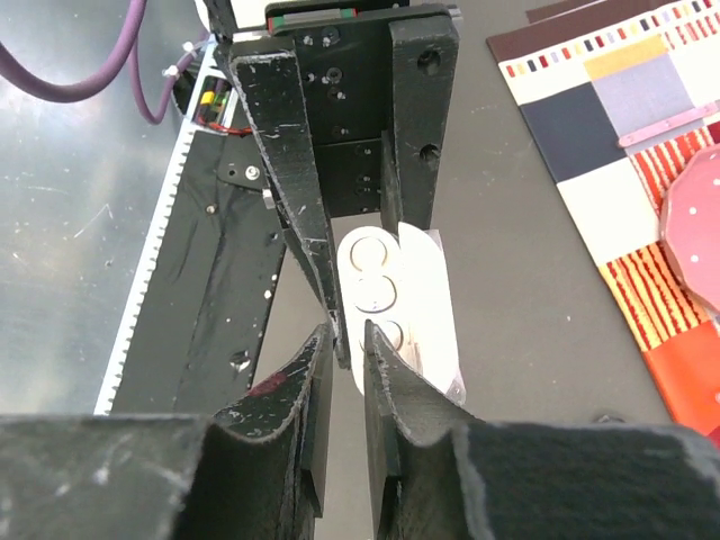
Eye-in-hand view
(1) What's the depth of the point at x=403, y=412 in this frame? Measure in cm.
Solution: 7.8 cm.
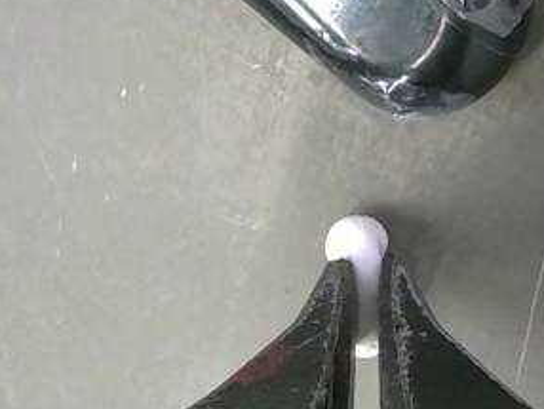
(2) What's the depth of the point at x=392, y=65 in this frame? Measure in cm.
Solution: 12.1 cm.
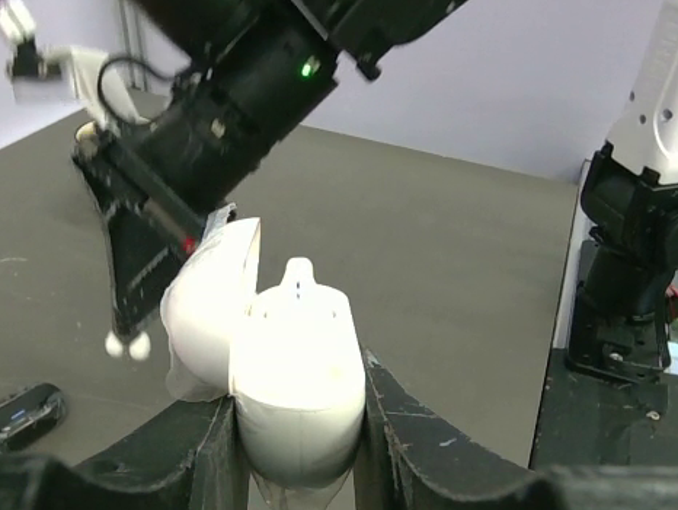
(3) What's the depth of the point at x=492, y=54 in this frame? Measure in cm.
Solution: 75.9 cm.
